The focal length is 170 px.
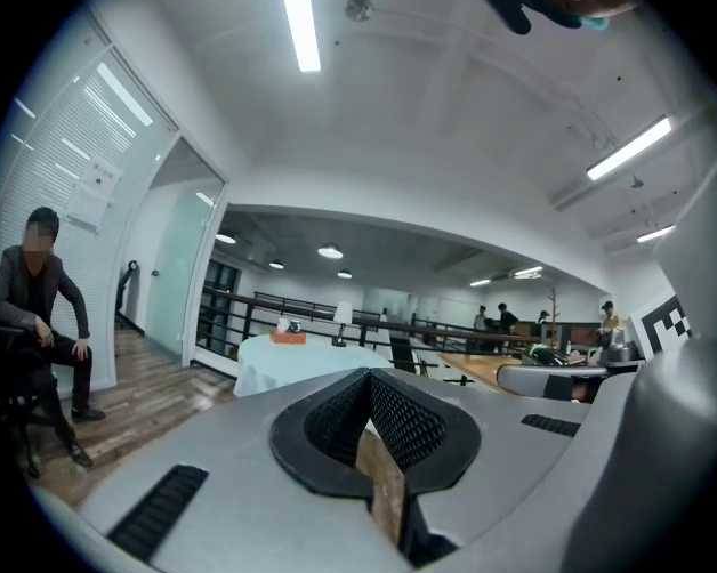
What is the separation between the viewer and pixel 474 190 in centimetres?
194.4

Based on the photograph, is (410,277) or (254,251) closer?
(254,251)

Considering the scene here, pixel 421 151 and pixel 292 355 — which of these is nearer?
pixel 292 355

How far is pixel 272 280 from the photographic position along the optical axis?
7.215m

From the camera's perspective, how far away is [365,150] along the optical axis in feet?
6.628

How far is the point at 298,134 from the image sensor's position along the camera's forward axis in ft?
6.742

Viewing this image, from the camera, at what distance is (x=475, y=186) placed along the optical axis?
1.947 m

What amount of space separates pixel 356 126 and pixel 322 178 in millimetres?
1064

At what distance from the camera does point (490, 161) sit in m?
1.922

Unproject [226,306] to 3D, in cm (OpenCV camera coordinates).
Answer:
(-528.7, 80.6, 601.7)

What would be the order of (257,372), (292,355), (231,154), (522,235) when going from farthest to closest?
(522,235), (231,154), (292,355), (257,372)

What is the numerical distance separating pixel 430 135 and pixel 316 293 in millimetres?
6446

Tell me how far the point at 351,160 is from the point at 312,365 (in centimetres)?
241.3

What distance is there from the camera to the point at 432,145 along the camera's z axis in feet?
6.442

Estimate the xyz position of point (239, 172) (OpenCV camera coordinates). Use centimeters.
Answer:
(-163.8, -153.8, 184.8)

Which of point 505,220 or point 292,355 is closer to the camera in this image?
point 292,355

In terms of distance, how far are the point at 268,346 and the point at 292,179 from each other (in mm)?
2039

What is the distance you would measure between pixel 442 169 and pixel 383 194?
1.001 m

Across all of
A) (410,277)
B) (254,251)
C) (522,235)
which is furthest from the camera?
(410,277)

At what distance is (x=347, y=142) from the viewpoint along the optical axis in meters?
2.033

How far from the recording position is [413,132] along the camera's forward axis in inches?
77.08

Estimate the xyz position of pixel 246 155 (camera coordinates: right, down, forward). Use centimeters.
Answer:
(-157.4, -180.0, 182.1)

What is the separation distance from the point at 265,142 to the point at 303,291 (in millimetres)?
5742
